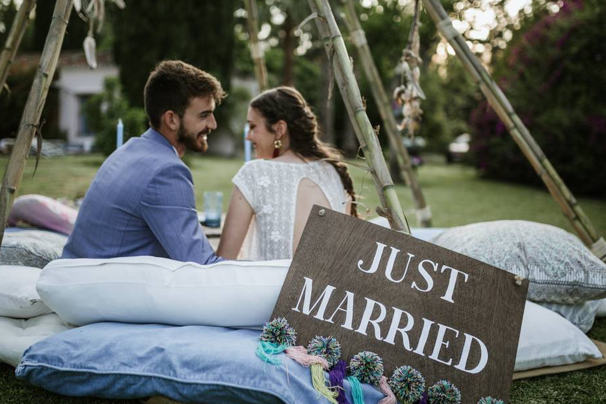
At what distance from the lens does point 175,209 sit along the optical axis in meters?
2.07

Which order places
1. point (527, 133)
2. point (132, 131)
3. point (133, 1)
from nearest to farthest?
point (527, 133) < point (132, 131) < point (133, 1)

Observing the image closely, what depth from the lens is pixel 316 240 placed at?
1855 mm

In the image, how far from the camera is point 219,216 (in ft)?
11.0

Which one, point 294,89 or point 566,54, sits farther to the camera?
point 566,54

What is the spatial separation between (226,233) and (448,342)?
1.20 metres

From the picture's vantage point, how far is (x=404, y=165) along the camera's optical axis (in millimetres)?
4098

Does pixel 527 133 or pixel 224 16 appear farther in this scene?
pixel 224 16

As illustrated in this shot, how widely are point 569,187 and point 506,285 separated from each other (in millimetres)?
10137

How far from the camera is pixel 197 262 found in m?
2.08

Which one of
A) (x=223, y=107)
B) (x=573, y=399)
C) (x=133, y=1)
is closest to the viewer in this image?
(x=573, y=399)

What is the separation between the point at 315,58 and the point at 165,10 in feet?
41.3

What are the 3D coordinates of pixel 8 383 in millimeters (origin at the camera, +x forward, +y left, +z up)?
(1908, 1115, -688)

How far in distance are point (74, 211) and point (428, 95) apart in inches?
841

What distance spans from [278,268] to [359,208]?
14.2ft

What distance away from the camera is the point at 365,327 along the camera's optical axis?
1766 mm

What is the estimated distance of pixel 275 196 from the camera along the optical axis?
8.16ft

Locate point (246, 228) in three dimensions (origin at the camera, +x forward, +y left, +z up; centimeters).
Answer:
(251, 28, -13)

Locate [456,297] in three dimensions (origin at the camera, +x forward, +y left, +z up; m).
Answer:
(1.79, -0.55, -0.34)

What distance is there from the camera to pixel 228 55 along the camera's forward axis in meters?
16.3

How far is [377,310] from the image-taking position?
1786mm

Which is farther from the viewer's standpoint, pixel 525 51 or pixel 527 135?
pixel 525 51

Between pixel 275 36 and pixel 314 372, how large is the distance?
23.3 metres
